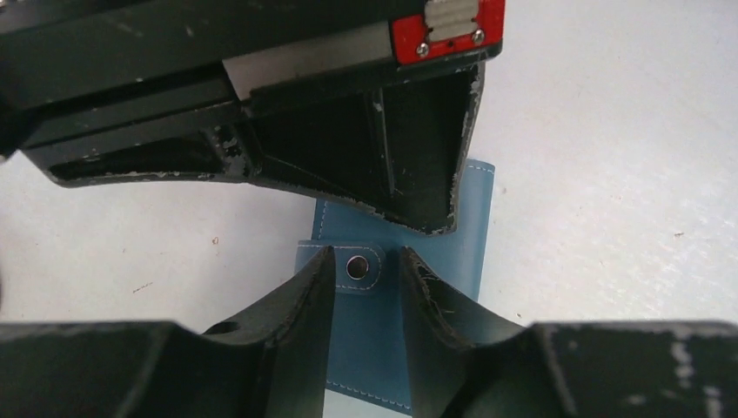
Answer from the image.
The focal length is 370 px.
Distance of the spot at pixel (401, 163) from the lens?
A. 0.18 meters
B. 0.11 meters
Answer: B.
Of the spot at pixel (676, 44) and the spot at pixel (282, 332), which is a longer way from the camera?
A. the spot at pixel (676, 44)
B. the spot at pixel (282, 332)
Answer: A.
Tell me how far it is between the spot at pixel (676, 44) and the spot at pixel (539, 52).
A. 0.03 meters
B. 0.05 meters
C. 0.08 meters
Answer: B.
